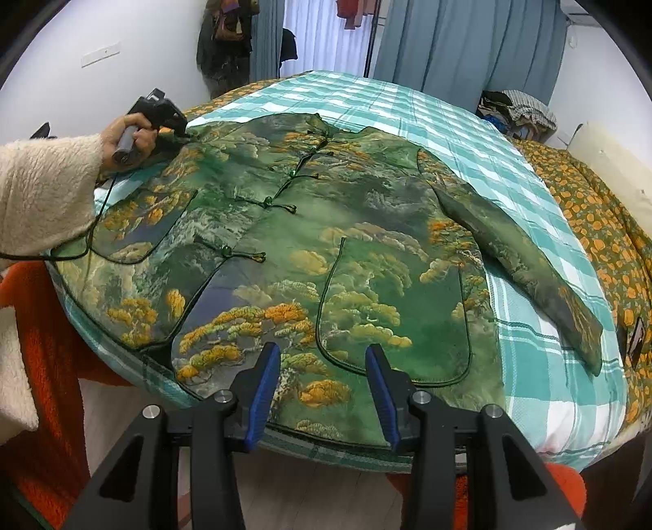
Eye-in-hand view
If you measured straight from the spot at pixel [231, 306] to the spot at pixel [478, 236] with a ruler, what would you get in mm? About 306 mm.
Is the spot at pixel [338, 169] further away from the camera than the spot at pixel [509, 413]? Write 1 for yes and 0 for no. 1
When you look at this photo, can you tell me which of the two, the spot at pixel [231, 306] or the spot at pixel [393, 431], is positioned farther away from the camera that took it? My answer is the spot at pixel [231, 306].
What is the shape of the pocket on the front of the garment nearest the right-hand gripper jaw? The pocket is roughly rectangular with a curved lower edge.
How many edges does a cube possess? Twelve edges
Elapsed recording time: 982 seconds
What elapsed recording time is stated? 982 seconds
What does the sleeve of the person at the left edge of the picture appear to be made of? Fluffy, fleece-like fabric
What's the distance to the large green jacket at [309, 228] from the camera position in mm? 255 mm or so.
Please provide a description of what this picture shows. A green patterned jacket with knotted fastenings is spread on a checked cloth over a bed, while a person's hand at the left holds a small black device and two black gripper jaws with blue inner faces reach in from below.
